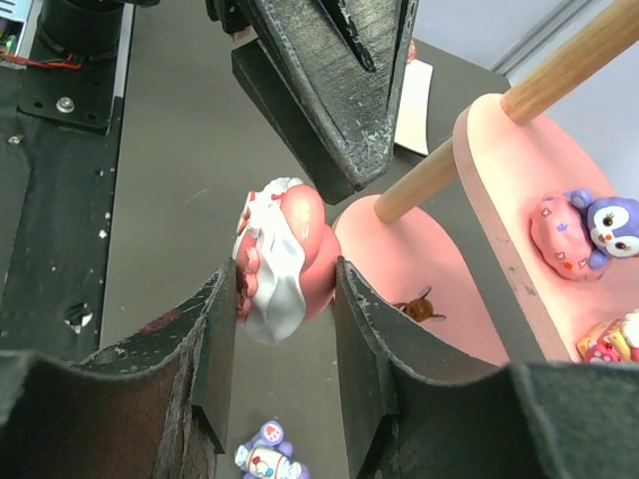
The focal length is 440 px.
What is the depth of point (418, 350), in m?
0.079
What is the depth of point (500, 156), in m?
0.302
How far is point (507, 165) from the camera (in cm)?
30.0
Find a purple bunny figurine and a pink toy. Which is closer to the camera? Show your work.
Purple bunny figurine: pixel (622, 227), depth ≈ 23.1 cm
Pink toy: pixel (286, 250), depth ≈ 13.4 cm
Compare the depths: 13.4 < 23.1
Answer: pink toy
